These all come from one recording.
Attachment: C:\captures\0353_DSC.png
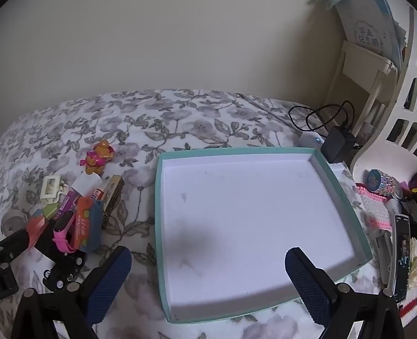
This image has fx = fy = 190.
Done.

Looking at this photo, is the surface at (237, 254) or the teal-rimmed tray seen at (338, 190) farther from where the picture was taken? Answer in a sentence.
The teal-rimmed tray seen at (338, 190) is the farther one.
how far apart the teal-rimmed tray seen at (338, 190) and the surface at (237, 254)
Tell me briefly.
About 213 mm, straight-line.
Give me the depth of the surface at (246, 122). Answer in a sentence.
It's about 409 mm away.
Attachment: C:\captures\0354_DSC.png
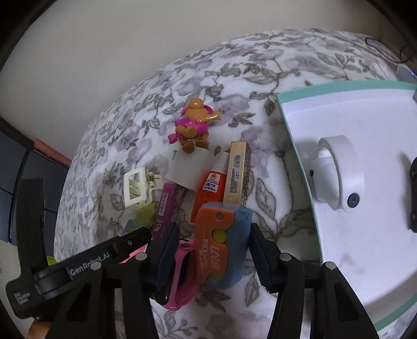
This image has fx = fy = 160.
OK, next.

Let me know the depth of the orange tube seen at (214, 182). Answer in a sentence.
The depth is 145 mm.
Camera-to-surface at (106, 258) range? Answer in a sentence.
The depth is 93 mm.
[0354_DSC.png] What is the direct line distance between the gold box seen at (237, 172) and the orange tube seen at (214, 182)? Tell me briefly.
Roughly 23 mm.
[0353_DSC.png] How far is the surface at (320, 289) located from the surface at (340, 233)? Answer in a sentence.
They're about 241 mm apart.
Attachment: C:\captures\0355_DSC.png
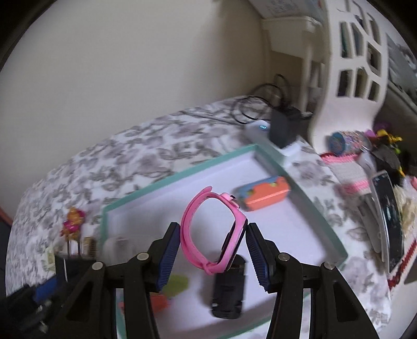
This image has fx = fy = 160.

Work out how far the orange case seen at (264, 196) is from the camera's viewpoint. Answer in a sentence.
It's 208 mm away.
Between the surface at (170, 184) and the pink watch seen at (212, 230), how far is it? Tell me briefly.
approx 101 mm
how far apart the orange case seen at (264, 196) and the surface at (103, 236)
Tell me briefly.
About 248 mm, straight-line.
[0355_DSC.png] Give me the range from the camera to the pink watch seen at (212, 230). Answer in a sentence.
It's about 213 mm away.
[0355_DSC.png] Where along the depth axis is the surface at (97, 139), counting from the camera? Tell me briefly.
446 mm or so.
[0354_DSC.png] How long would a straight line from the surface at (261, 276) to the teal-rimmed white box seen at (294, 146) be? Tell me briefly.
Best guess: 95 mm.
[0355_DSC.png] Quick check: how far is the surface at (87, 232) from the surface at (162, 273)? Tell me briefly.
Approximately 275 mm.
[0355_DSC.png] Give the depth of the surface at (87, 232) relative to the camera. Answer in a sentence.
The depth is 235 mm.
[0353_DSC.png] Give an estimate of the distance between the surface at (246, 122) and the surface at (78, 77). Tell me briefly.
About 602 mm, straight-line.
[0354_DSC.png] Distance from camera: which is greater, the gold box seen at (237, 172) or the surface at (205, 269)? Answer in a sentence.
It would be the gold box seen at (237, 172).
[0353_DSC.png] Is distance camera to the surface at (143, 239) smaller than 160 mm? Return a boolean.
false
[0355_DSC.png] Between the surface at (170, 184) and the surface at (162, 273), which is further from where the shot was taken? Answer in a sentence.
The surface at (170, 184) is further.
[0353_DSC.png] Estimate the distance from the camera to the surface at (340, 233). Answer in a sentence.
That's 229 mm.
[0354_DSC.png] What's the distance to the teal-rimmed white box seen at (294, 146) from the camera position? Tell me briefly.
Depth: 110 mm.
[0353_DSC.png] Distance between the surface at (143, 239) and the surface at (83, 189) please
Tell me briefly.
124 mm or so.
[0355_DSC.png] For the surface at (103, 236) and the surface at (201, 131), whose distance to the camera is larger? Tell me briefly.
Farther: the surface at (201, 131)
